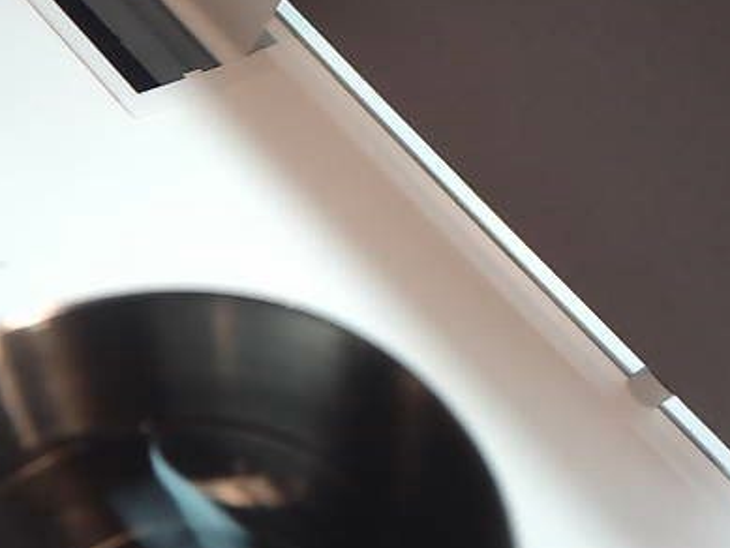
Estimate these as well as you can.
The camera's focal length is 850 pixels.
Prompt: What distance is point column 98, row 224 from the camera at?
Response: about 411 millimeters

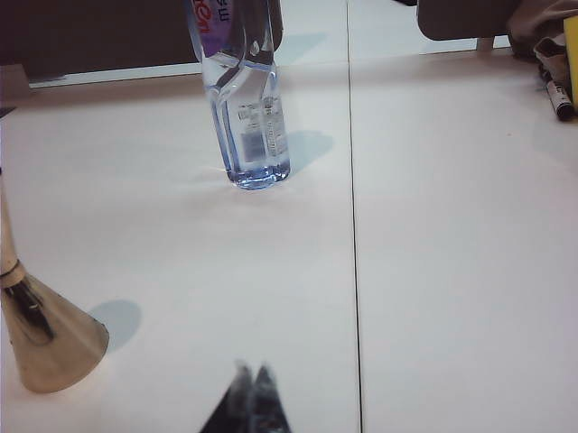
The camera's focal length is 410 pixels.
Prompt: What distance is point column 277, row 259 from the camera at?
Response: about 299 millimeters

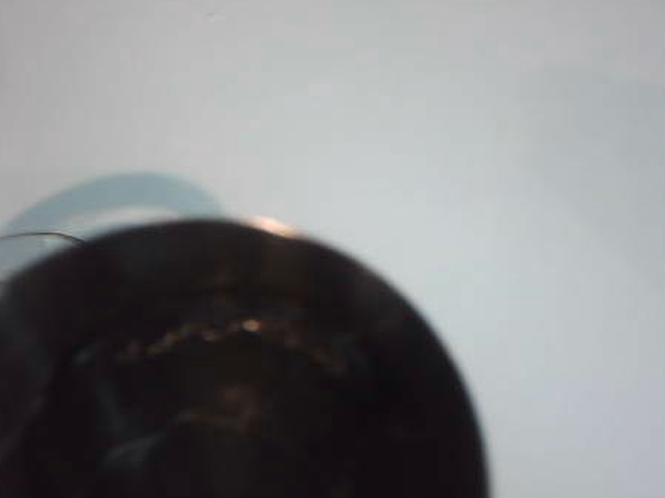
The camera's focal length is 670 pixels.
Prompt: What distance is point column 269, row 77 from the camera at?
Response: about 263 millimeters

